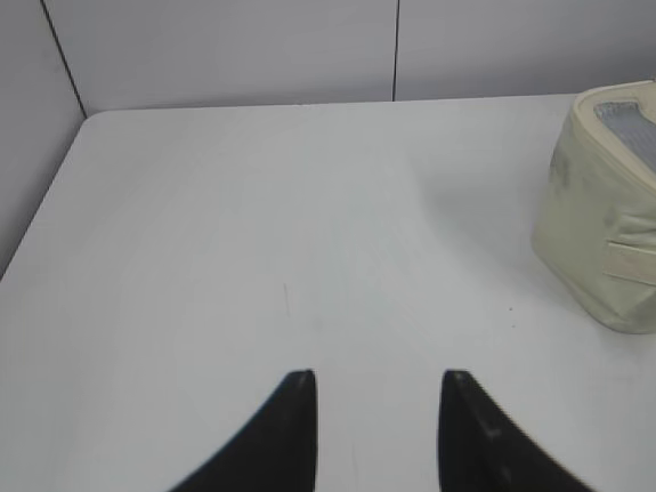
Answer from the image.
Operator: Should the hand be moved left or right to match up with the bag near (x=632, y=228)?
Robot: The bag near (x=632, y=228)? right.
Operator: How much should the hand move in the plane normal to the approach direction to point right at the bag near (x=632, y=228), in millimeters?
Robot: You'd move 175 mm right and 44 mm down.
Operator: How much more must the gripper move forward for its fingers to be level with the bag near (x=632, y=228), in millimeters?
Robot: 262 mm forward.
